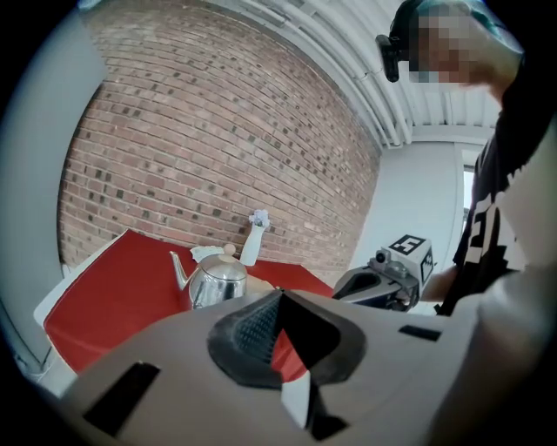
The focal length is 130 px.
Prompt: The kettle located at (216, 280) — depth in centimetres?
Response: 20.7 centimeters.

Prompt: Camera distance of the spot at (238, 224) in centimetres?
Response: 76.9 centimeters.

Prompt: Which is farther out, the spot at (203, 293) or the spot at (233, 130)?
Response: The spot at (233, 130).

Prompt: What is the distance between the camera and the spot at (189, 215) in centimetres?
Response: 62.0 centimeters.

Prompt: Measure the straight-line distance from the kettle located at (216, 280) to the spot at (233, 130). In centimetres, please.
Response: 76.6 centimeters.

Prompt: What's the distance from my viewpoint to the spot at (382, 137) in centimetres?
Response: 146.6 centimeters.

